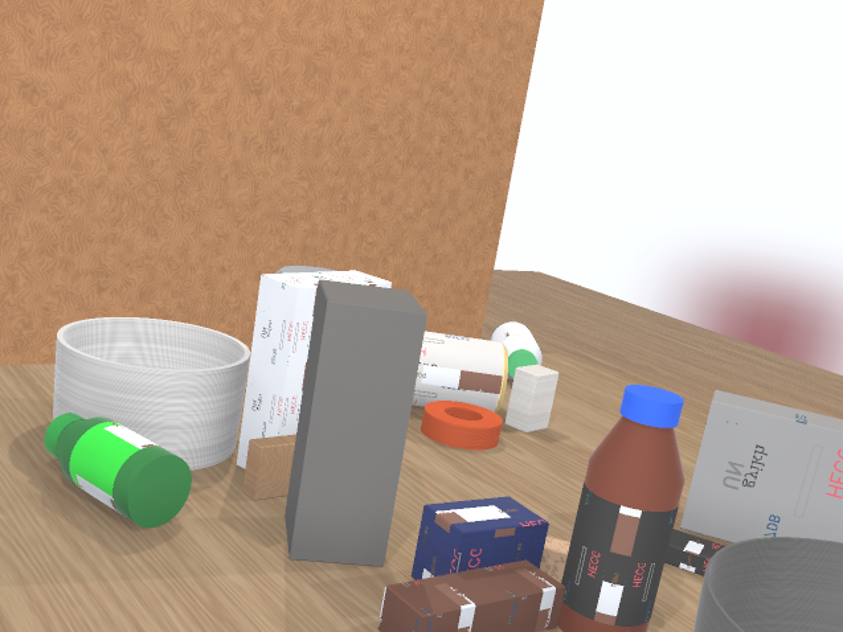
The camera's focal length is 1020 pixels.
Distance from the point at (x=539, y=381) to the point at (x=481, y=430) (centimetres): 8.8 centimeters
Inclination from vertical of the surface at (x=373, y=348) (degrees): 0 degrees
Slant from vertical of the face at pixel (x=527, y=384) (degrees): 0 degrees
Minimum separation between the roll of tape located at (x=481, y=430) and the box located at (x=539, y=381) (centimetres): 3.3 centimeters
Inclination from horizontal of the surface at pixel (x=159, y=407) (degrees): 88 degrees
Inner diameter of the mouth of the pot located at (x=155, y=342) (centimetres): 12.4 centimeters
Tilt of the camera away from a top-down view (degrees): 78 degrees
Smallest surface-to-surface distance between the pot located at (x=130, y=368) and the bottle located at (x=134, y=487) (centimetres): 0.5 centimeters
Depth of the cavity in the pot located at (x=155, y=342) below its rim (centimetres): 6.5 centimeters
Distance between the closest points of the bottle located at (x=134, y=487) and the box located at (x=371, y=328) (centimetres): 5.9 centimeters
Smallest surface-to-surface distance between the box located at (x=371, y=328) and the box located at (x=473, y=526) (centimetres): 1.7 centimeters
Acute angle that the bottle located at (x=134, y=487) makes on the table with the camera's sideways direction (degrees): 39 degrees
